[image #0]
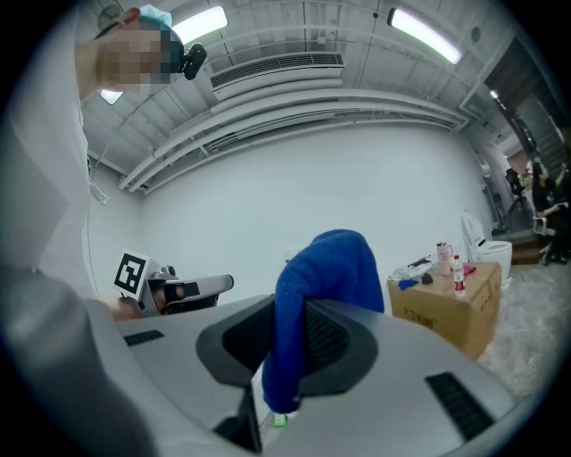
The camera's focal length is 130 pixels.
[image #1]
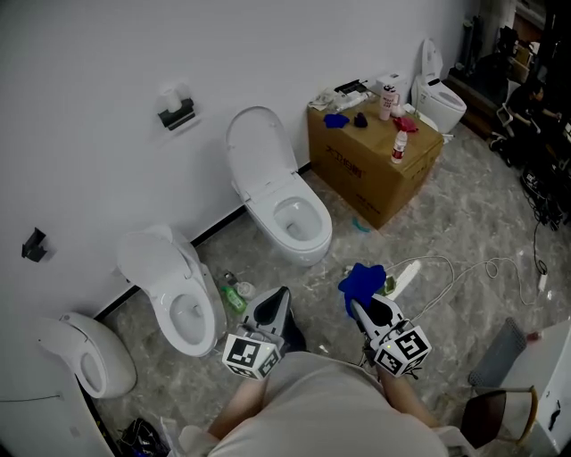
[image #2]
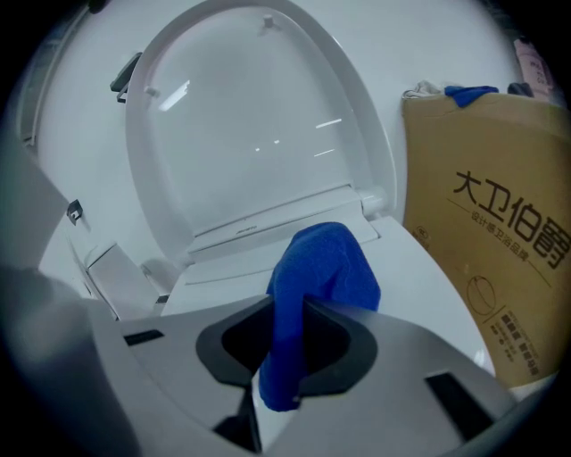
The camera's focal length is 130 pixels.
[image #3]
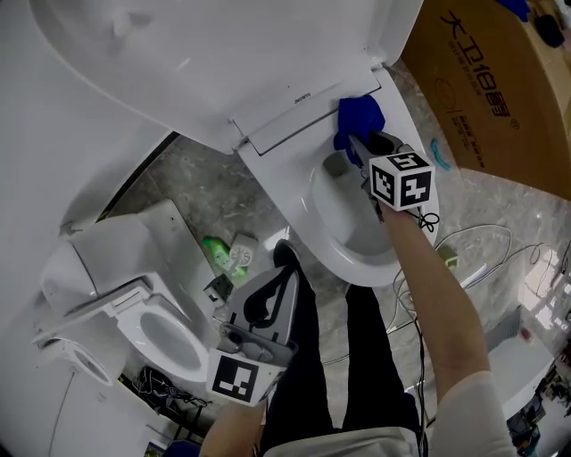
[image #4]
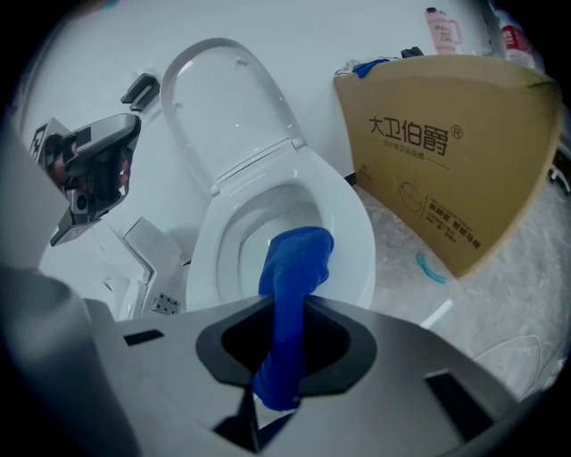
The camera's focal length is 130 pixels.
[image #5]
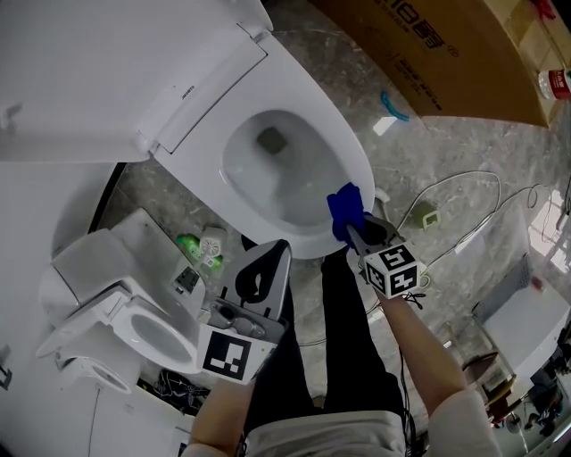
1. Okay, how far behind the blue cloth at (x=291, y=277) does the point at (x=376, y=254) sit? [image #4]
0.42 m
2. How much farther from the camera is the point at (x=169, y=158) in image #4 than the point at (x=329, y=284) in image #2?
0.41 m
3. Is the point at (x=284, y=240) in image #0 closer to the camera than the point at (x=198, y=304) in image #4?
no
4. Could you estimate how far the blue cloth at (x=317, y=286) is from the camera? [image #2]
0.10 m
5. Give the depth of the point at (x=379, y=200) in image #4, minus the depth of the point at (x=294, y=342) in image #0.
0.60 m
